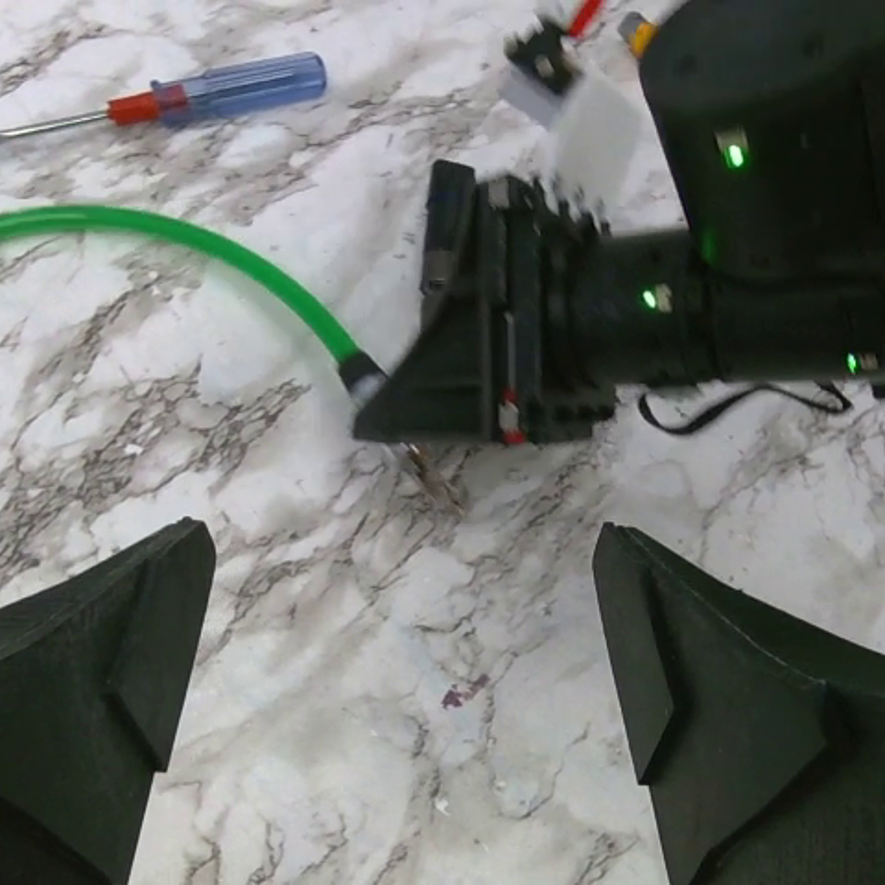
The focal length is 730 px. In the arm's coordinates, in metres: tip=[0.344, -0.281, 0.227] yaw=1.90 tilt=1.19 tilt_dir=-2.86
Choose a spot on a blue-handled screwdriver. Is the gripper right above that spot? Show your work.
Blue-handled screwdriver: at (190, 98)
Where the gripper would land: (370, 626)
Offset right in the image: about -0.107 m
Offset up in the image: about 0.280 m
Image right, in the arm's axes = (cos(yaw), sin(yaw)) = (cos(1.90), sin(1.90)) = (-0.323, 0.946)
Image up, in the arm's axes = (-sin(yaw), cos(yaw)) = (-0.946, -0.323)
Move = offset right * image right + offset up * image up = -0.107 * (-0.323, 0.946) + 0.280 * (-0.946, -0.323) = (-0.230, -0.192) m
Target = tip + move = (0.344, -0.281) + (-0.230, -0.192) = (0.114, -0.473) m
Length of the move = sqrt((-0.230)^2 + (-0.192)^2) = 0.300 m
Lined up (within 0.02 m)? 0.300 >= 0.02, so no
